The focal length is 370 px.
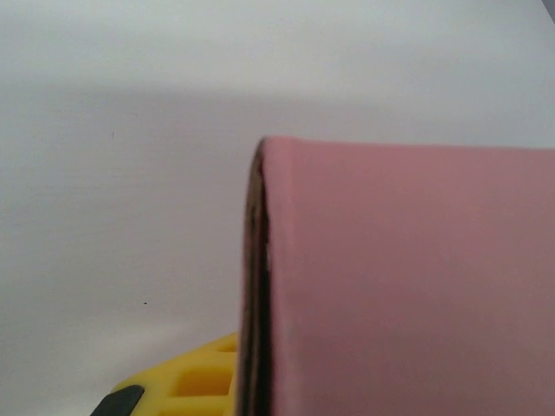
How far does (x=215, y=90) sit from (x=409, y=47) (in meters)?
0.22

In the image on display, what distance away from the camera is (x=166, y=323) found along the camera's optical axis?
0.17 metres

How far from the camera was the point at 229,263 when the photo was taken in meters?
0.19

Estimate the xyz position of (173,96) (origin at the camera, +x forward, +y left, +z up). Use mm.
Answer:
(210, 60, 64)

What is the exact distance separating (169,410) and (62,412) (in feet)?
0.38

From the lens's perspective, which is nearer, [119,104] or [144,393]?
[144,393]

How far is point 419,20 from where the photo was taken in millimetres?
373

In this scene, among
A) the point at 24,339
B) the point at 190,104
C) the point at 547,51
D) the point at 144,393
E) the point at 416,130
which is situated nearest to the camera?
the point at 144,393

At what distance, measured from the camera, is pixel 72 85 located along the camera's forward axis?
18.4 centimetres

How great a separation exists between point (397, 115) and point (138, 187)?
21.7cm

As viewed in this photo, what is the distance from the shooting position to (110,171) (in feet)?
0.59

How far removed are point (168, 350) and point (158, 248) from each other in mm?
47

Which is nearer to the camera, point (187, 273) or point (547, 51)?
point (187, 273)

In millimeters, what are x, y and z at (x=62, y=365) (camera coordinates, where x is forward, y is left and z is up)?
(144, 87, -63)

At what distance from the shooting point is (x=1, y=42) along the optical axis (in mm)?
175

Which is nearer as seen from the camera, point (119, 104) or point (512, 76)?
point (119, 104)

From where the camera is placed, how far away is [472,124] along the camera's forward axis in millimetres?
351

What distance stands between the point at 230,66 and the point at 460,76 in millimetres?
258

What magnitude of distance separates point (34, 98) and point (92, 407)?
0.14 m

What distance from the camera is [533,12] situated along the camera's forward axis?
531mm

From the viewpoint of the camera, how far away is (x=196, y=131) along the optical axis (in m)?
0.21

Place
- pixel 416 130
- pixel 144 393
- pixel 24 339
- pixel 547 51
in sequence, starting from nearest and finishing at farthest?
pixel 144 393 < pixel 24 339 < pixel 416 130 < pixel 547 51

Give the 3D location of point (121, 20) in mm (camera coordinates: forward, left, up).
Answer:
(210, 91, 109)
